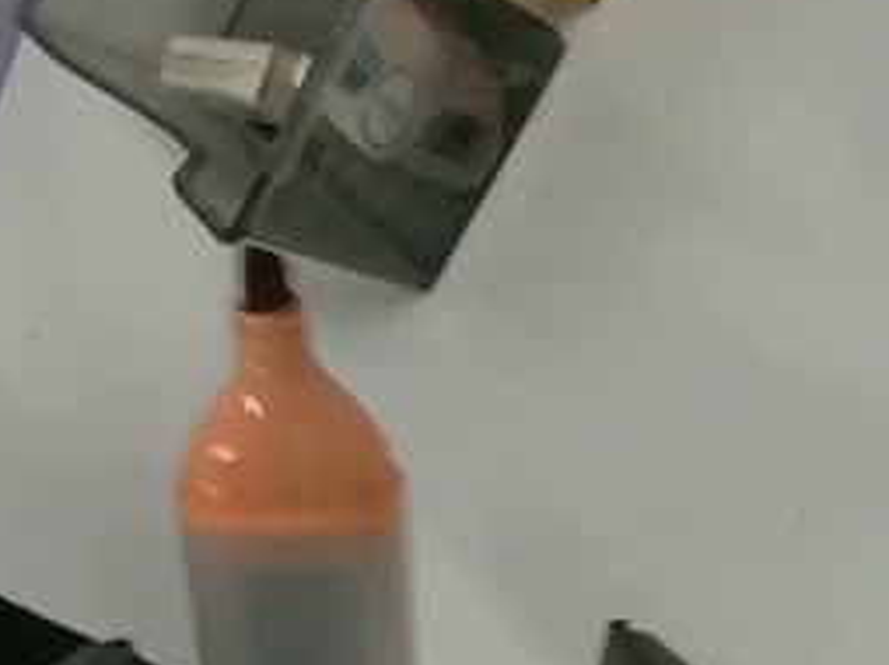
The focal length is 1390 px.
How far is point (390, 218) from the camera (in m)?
0.34
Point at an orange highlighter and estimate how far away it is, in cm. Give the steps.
Pixel: (292, 488)
Edge pixels: (191, 578), (404, 563)
Size in pixels = √((404 - 191)² + (578 - 563)²) = 214 px
Real size ≈ 2.2 cm
Depth = focal length · real size / size in pixels = 1390 · 2.2 / 214 = 14.3 cm
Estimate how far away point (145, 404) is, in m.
0.45
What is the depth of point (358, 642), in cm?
14.4
